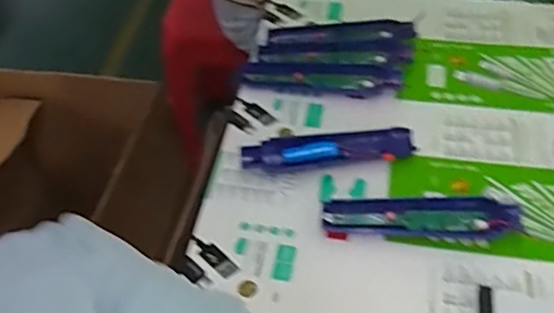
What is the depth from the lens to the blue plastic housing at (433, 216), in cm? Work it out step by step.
Edge pixels: (321, 218), (520, 218)
Actual span across the line of sight: about 17.3 cm
Apparent span = 520 - 321 = 199 px
Focal length: about 580 px
Depth = focal length * actual span / apparent span = 580 * 17.3 / 199 = 50.4 cm
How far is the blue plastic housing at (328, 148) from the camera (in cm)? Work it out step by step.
Edge pixels: (241, 159), (412, 140)
Actual span across the line of sight: about 16.5 cm
Apparent span = sqrt((412 - 241)^2 + (159 - 140)^2) = 172 px
Depth = focal length * actual span / apparent span = 580 * 16.5 / 172 = 55.6 cm
